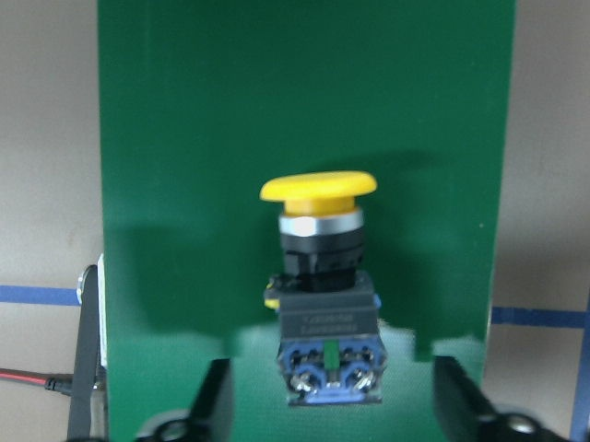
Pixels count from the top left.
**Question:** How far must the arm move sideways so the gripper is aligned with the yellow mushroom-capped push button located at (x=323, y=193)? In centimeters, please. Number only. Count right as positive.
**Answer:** -0.4

